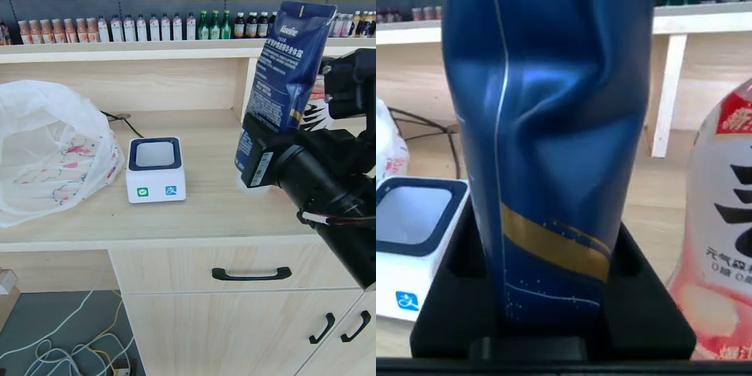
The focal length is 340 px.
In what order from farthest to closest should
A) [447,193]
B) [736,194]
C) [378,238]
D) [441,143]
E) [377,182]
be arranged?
[441,143] > [377,182] > [447,193] > [378,238] > [736,194]

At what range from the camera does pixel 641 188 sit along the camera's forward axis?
0.413 metres

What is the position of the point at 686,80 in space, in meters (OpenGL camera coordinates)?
(0.155, 0.140, -0.473)

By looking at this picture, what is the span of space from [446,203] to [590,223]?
0.240 metres

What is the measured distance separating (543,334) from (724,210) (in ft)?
0.370

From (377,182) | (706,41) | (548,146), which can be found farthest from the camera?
(706,41)

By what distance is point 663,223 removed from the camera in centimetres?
35.9

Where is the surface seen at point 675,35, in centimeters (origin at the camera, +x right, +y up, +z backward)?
(12.3, 17.2, -41.2)

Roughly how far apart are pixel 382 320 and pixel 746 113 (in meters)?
0.270

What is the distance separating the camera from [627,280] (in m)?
0.082

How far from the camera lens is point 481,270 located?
82 millimetres

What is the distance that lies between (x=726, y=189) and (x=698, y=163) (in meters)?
0.018

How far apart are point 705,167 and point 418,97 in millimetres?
565

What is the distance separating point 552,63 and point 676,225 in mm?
331

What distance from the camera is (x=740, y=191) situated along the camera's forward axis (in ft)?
0.487

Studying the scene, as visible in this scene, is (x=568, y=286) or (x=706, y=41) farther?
(x=706, y=41)

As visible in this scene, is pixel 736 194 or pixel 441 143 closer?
pixel 736 194

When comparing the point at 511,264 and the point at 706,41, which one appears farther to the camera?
the point at 706,41

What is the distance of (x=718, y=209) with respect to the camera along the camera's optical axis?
0.522ft

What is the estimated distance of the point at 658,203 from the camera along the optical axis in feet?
1.274

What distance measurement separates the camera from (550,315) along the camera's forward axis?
0.230 feet

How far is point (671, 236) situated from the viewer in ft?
1.130

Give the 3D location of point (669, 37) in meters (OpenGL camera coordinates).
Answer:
(0.119, 0.173, -0.415)
